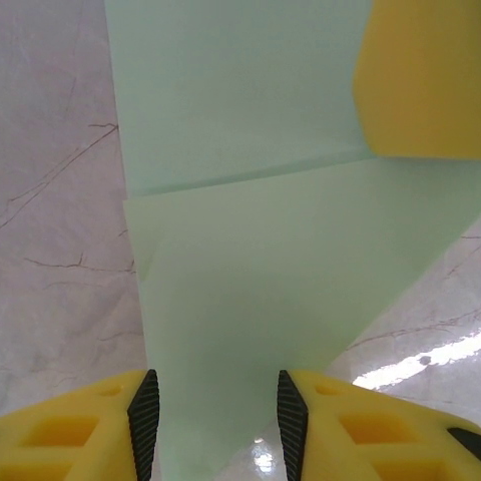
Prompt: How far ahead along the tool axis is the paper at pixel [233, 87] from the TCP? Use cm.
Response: 4.4

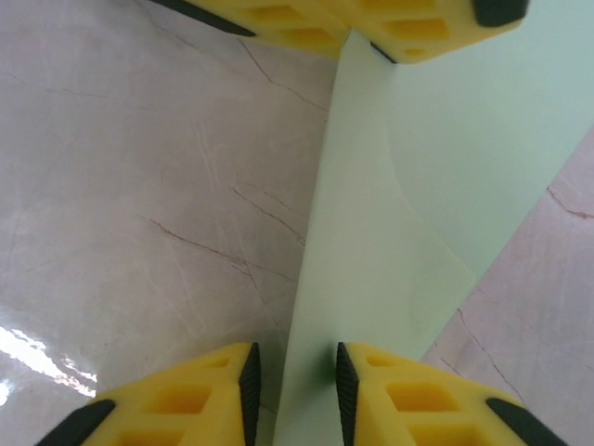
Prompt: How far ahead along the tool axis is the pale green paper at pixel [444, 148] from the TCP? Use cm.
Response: 4.2

